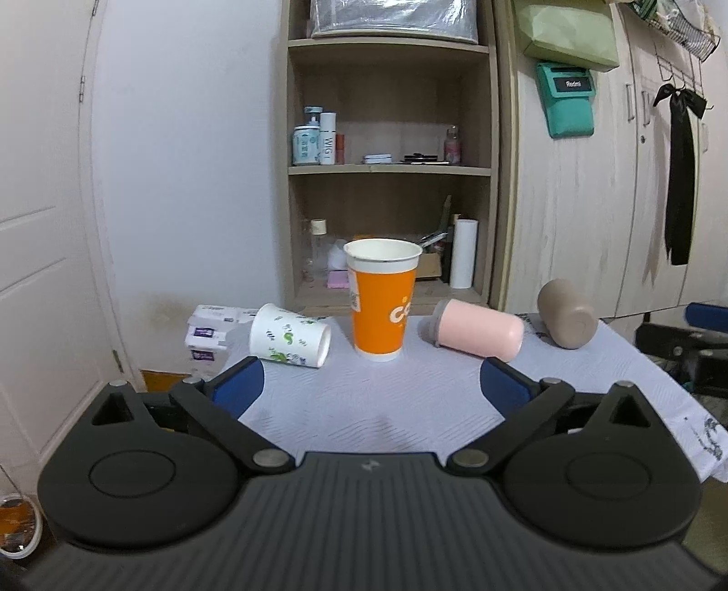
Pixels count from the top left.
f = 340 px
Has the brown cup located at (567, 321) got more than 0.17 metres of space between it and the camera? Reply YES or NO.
YES
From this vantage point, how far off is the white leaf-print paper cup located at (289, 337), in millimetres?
Maybe 364 millimetres.
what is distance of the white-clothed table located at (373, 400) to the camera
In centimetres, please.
Close to 33.4 centimetres.
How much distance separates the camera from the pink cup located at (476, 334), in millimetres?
393 millimetres, roughly.
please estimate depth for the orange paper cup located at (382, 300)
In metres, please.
Roughly 0.367 metres.
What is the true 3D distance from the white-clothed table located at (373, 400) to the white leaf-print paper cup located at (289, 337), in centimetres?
That's roughly 11.5 centimetres.
